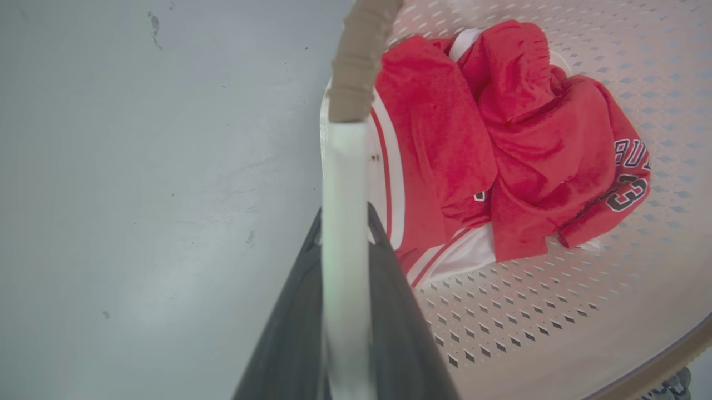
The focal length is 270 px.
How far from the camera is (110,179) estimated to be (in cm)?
25.1

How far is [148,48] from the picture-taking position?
237mm

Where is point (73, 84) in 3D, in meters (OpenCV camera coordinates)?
(-0.258, -0.099, 0.234)

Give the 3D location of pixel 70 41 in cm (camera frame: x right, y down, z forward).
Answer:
(-25.4, -13.5, 22.5)

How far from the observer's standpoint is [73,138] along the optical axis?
24.4cm

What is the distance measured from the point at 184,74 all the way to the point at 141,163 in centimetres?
9.4

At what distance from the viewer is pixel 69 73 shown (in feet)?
0.759

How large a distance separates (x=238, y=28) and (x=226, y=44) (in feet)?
0.061

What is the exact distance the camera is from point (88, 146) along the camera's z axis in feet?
0.810

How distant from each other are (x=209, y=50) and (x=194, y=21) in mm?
26

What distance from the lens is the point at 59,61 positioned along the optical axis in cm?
22.8

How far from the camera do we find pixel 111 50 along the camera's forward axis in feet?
0.763

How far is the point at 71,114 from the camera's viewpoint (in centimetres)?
24.0

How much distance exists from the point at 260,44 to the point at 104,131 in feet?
0.553

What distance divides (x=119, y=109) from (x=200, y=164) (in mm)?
87

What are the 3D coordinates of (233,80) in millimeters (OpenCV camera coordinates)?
(-114, -105, 252)

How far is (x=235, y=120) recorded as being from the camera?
0.260m

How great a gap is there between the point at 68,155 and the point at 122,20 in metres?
0.137
